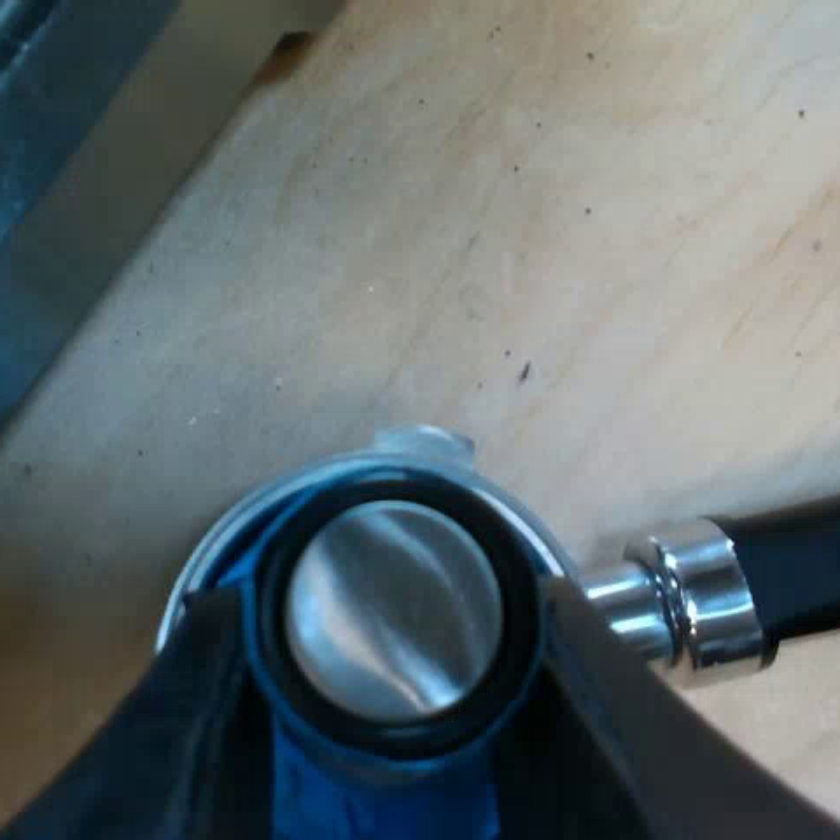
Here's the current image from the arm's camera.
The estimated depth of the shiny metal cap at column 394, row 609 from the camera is 8.9 centimeters.
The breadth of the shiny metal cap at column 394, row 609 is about 1.8 centimeters.
